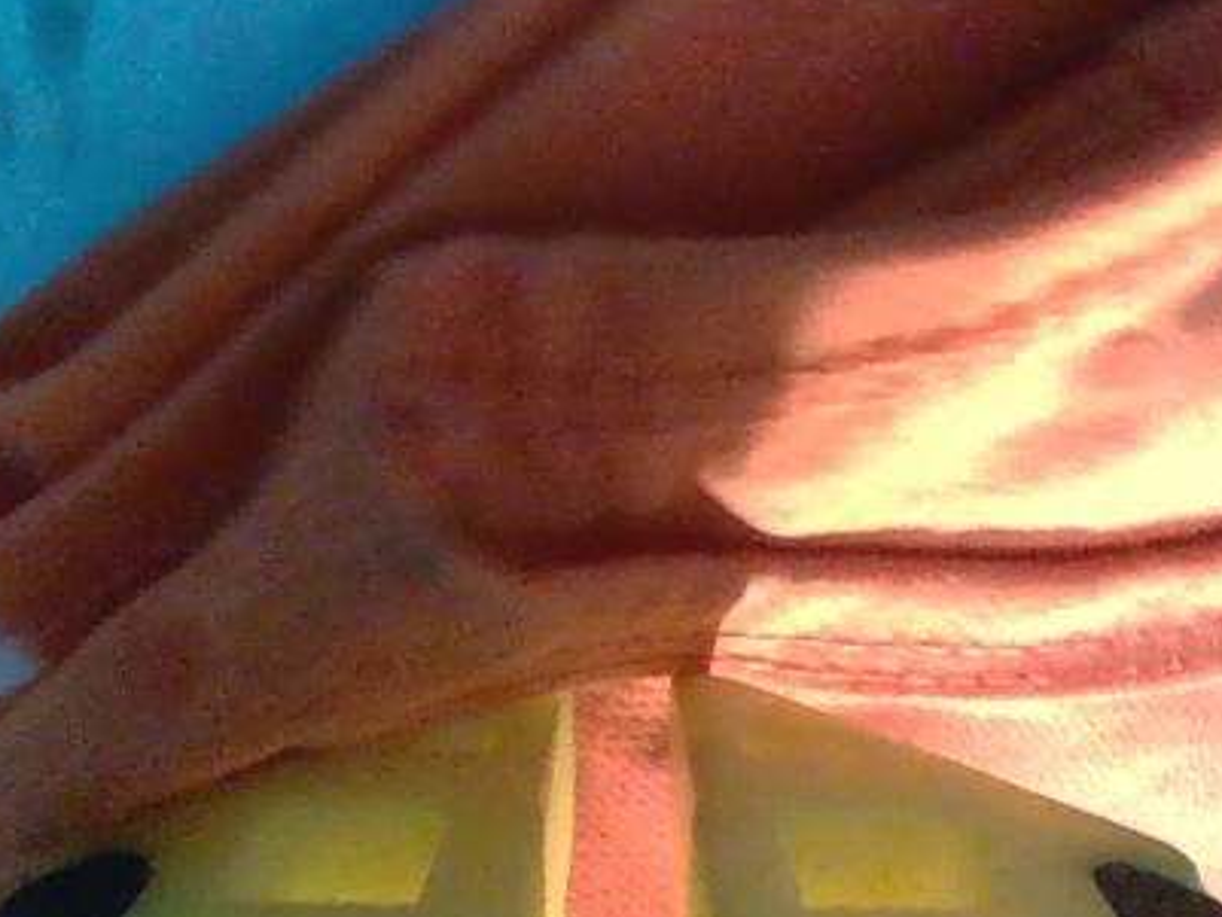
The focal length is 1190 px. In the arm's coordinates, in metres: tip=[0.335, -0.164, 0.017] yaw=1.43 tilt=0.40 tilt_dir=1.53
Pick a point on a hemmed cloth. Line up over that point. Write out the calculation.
Hemmed cloth: pixel (998, 65)
Where the gripper would land: (616, 738)
Error right in the image ≈ 0.026 m
Error up in the image ≈ 0.052 m
Image right, in the arm's axes = (cos(yaw), sin(yaw)) = (cos(1.43), sin(1.43)) = (0.140, 0.990)
Image up, in the arm's axes = (-sin(yaw), cos(yaw)) = (-0.990, 0.140)
Move = error right × image right + error up × image up = 0.026 × (0.140, 0.990) + 0.052 × (-0.990, 0.140) = (-0.048, 0.033) m
Goal = tip + move = (0.335, -0.164) + (-0.048, 0.033) = (0.287, -0.131) m
Length of the move = √((-0.048)² + 0.033²) = 0.058 m
Lined up before moving (within 0.02 m)? 0.058 ≥ 0.02, so no
